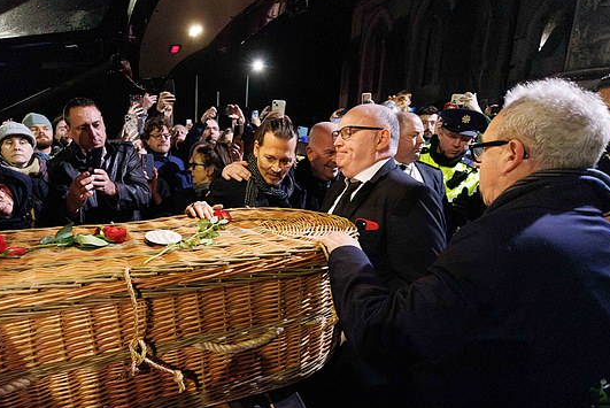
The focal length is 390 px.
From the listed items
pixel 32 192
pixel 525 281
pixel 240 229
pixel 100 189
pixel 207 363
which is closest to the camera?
pixel 525 281

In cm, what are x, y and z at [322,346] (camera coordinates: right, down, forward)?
(6, 48, 131)

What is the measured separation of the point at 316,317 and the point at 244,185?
56.8 inches

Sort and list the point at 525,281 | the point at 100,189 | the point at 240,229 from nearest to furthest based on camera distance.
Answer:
1. the point at 525,281
2. the point at 240,229
3. the point at 100,189

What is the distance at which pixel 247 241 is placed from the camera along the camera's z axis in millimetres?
1220

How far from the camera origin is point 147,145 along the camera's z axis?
4049 mm

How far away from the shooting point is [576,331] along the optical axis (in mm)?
947

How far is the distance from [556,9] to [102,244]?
38.6ft

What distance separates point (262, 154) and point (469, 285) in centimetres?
168

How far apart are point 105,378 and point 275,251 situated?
0.53m

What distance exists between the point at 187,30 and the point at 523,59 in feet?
34.8

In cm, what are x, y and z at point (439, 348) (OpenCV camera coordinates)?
(33, 35, 93)

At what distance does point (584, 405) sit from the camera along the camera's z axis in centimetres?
109

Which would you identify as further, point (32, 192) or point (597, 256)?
point (32, 192)

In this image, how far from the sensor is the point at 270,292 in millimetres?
1117

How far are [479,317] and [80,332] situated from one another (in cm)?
94

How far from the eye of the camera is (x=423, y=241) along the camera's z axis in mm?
1611

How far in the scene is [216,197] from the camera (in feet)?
8.49

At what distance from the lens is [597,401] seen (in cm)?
115

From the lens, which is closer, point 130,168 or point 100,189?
point 100,189

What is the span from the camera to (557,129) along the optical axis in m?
1.02

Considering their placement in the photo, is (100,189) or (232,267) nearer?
(232,267)

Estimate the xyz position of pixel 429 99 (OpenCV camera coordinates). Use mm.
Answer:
(4221, -3549, 13337)
